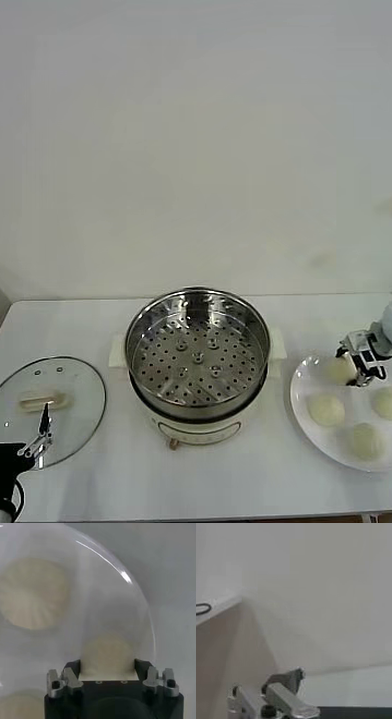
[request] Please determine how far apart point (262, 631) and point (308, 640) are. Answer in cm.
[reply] 11
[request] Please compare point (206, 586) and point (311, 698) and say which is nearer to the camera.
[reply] point (311, 698)
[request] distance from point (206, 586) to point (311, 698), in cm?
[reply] 34
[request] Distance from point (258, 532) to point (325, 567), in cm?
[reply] 16
